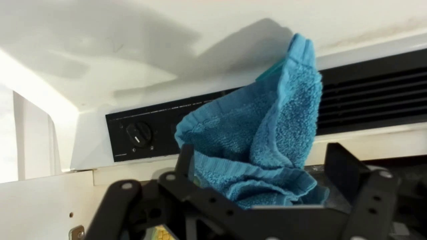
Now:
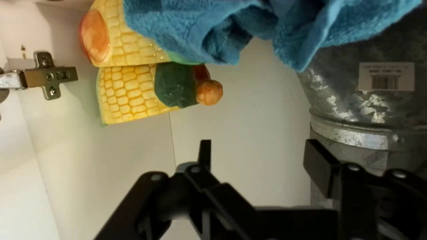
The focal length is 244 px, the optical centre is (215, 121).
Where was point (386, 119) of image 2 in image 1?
out of view
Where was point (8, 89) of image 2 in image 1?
out of view
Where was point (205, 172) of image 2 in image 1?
on the gripper
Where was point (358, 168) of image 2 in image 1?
on the gripper
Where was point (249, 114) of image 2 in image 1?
out of view
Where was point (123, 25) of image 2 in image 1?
hidden
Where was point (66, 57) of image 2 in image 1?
hidden
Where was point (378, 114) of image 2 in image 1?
out of view
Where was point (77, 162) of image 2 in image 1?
out of view
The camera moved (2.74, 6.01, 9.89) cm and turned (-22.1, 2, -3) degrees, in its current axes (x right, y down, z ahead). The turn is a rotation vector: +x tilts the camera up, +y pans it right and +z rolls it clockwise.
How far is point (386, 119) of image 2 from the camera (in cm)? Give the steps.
Same point in image 1: out of view, so can't triangulate
Estimated depth: about 25.8 cm
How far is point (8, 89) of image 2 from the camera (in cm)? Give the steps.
Same point in image 1: out of view, so can't triangulate
Estimated depth: about 21.7 cm
